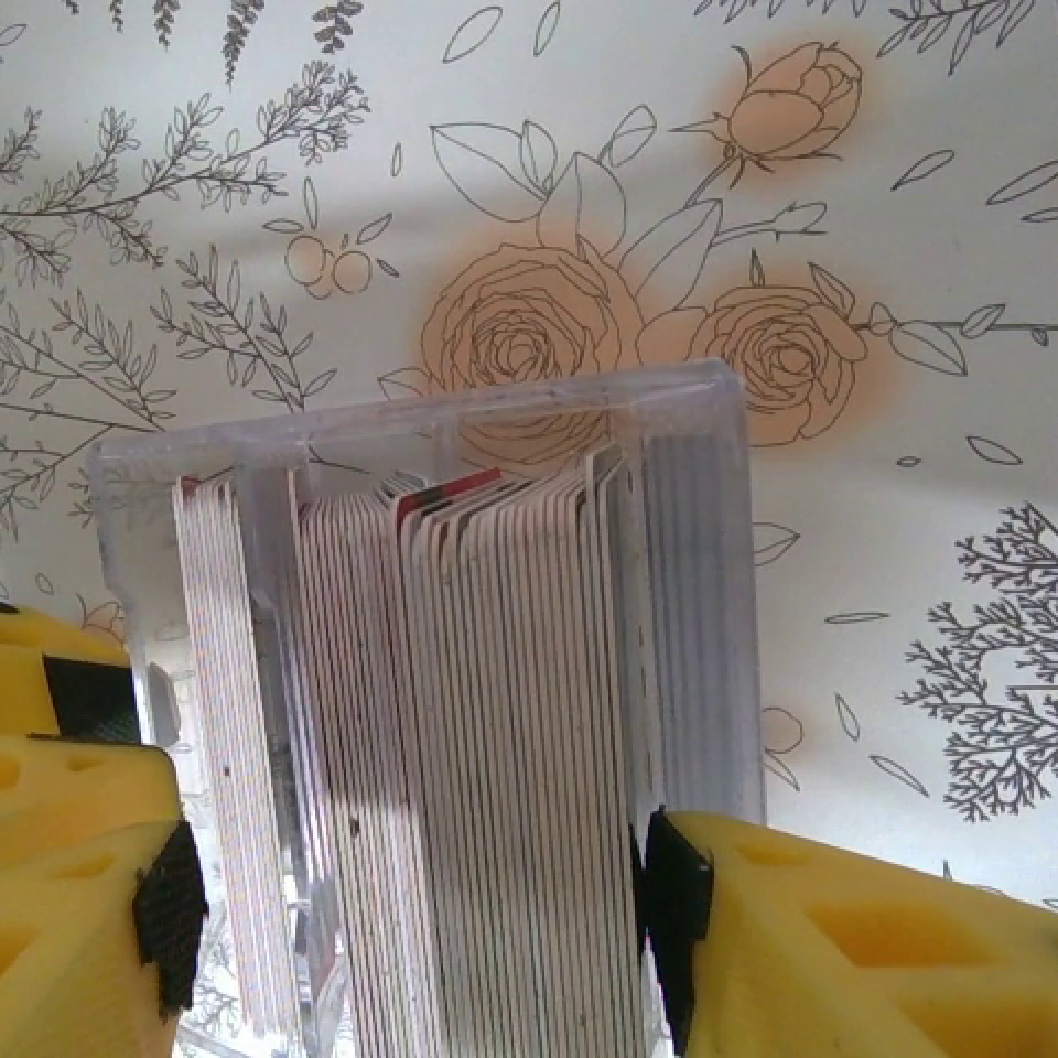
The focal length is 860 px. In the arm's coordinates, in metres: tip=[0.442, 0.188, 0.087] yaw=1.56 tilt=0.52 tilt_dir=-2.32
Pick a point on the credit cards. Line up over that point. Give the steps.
Credit cards: pixel (461, 750)
Where the gripper would land: (446, 829)
Gap right in the picture ~ 0.003 m
Gap up in the picture ~ 0.010 m
Picture right, in the arm's axes = (cos(yaw), sin(yaw)) = (cos(1.56), sin(1.56)) = (0.011, 1.000)
Picture up, in the arm's axes = (-sin(yaw), cos(yaw)) = (-1.000, 0.011)
Move = gap right * picture right + gap up * picture up = 0.003 * (0.011, 1.000) + 0.010 * (-1.000, 0.011) = (-0.010, 0.003) m
Goal = tip + move = (0.442, 0.188) + (-0.010, 0.003) = (0.432, 0.191) m
Length of the move = sqrt((-0.010)**2 + 0.003**2) = 0.010 m
Lined up before moving (within 0.02 m)? 0.010 < 0.02, so yes
